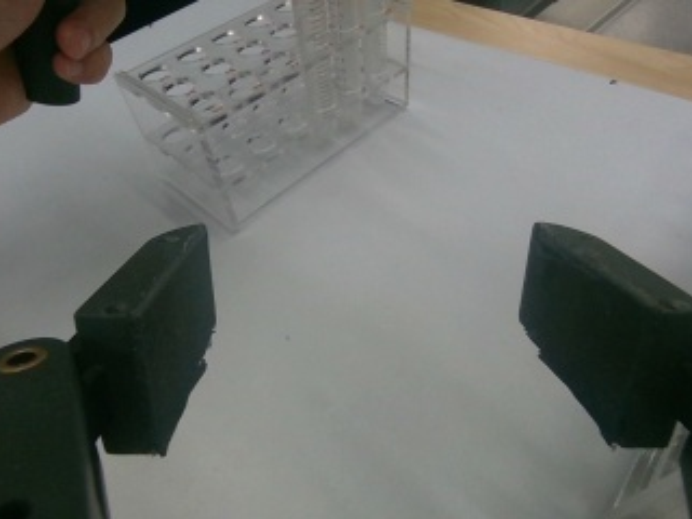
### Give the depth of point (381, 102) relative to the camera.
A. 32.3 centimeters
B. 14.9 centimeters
A

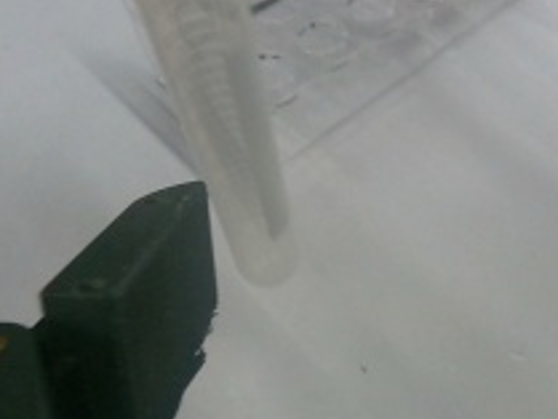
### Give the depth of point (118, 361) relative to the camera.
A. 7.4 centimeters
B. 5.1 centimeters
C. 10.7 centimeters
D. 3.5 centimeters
A

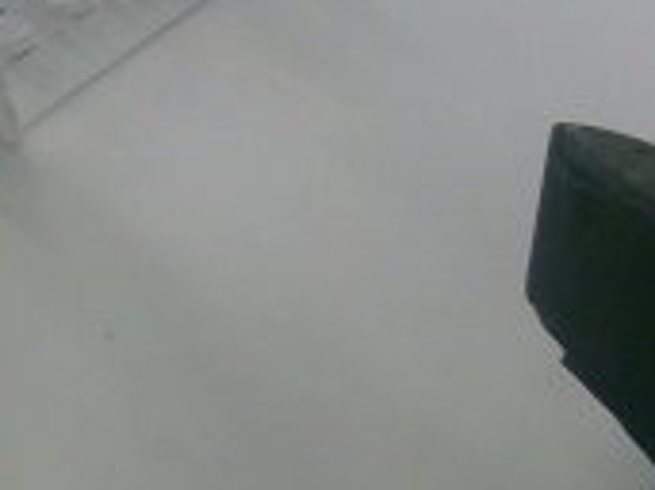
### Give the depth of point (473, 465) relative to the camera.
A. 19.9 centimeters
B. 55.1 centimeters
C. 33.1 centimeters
A

